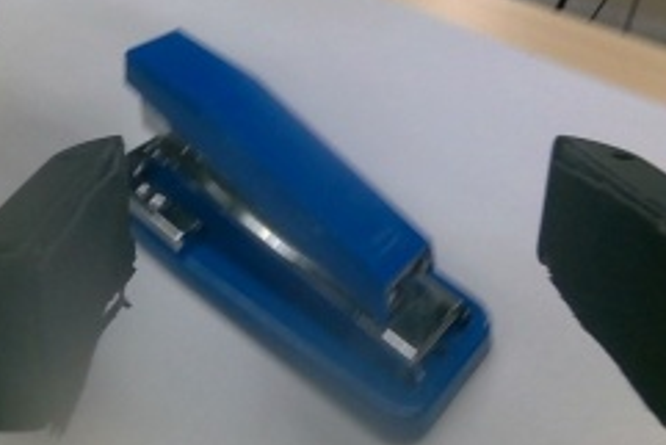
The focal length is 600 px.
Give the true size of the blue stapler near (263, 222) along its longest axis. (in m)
Approx. 0.118 metres.
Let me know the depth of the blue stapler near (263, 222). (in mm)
Approx. 180 millimetres.
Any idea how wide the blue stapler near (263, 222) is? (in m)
Approx. 0.057 metres.
